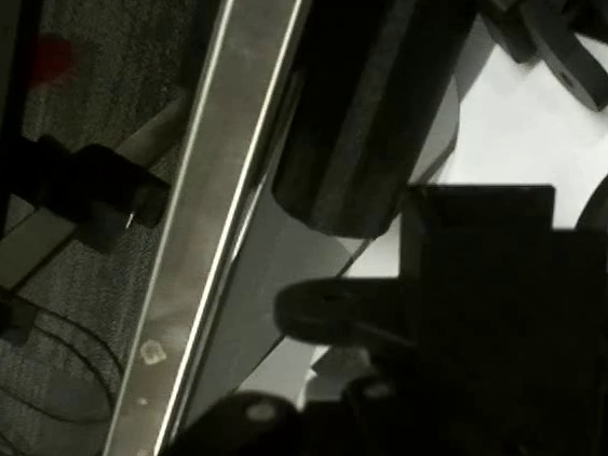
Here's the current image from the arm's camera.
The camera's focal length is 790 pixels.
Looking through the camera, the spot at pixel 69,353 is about 127 centimeters away.
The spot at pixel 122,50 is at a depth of 103 centimeters.
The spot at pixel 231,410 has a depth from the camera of 12 centimeters.
